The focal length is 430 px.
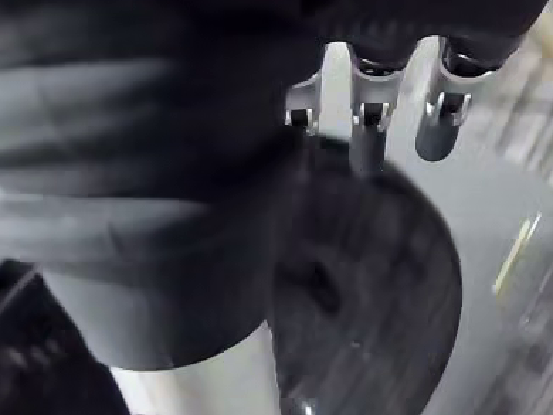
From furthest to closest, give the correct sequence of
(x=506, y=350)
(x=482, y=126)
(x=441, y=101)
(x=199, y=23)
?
1. (x=482, y=126)
2. (x=506, y=350)
3. (x=441, y=101)
4. (x=199, y=23)

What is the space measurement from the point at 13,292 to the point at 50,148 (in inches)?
9.06

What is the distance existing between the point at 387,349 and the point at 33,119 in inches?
17.72

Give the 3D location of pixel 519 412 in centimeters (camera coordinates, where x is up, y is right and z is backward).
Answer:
(-30.1, 35.7, -57.8)

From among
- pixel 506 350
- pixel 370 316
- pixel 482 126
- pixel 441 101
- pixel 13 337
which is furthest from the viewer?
pixel 482 126

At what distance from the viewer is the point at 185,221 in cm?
5.5

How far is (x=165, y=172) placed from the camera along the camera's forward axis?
0.06 metres

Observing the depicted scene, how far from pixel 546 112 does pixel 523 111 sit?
3.8cm

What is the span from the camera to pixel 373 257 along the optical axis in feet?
1.27

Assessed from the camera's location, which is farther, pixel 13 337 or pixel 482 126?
pixel 482 126

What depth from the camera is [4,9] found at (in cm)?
4.5

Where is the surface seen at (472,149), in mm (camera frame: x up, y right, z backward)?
(55, 188, -406)

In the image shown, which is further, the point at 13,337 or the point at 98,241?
the point at 13,337

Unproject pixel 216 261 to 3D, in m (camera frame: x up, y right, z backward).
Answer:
(-0.007, -0.008, -0.055)

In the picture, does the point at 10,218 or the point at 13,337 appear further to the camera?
the point at 13,337

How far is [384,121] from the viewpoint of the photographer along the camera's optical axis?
0.16 m

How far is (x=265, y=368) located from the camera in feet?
0.20

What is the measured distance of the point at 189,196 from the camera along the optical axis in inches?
2.19

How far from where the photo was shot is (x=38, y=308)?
0.836 feet

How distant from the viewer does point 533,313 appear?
0.60 meters

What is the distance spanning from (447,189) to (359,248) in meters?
0.11

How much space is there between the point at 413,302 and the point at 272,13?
427 mm

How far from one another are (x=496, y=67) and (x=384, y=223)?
269mm
